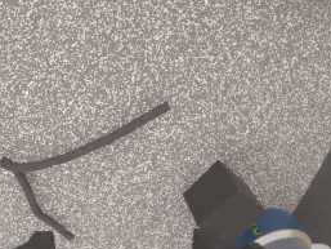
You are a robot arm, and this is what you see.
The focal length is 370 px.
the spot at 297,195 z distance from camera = 11.4 inches.
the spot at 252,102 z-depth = 9.4 inches.
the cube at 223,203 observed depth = 8.8 inches.
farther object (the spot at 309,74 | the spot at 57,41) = The spot at 309,74.
